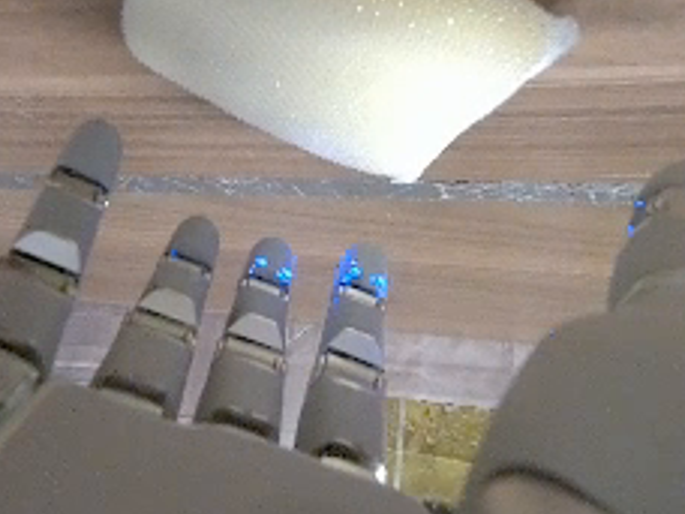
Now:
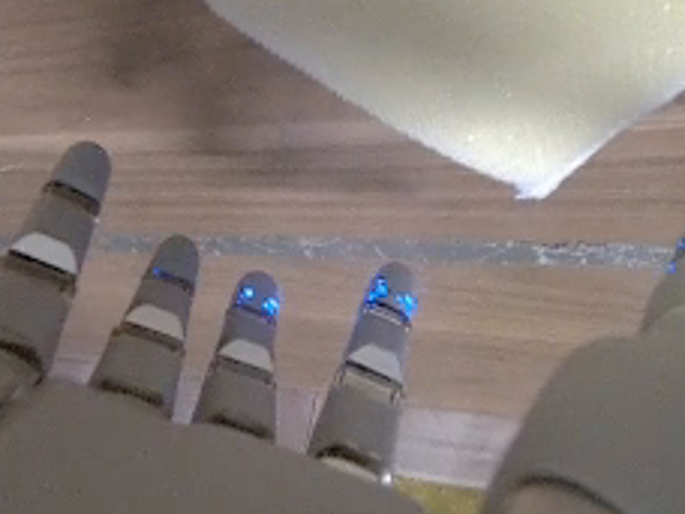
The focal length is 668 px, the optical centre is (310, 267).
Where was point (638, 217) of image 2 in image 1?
[526, 160]
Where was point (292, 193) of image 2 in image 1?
[213, 137]
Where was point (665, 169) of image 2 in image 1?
[548, 120]
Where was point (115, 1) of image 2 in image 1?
out of view
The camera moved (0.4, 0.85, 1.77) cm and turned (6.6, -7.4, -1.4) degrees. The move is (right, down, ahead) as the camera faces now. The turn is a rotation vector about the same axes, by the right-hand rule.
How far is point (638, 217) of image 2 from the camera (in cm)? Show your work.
Same point in image 1: (526, 160)
Lens distortion: small, but non-square pixels can throw off triangulation
Estimated depth ≈ 21.9 cm
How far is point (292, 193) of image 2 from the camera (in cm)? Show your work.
Same point in image 1: (213, 137)
Lens distortion: small, but non-square pixels can throw off triangulation
Estimated depth ≈ 25.7 cm
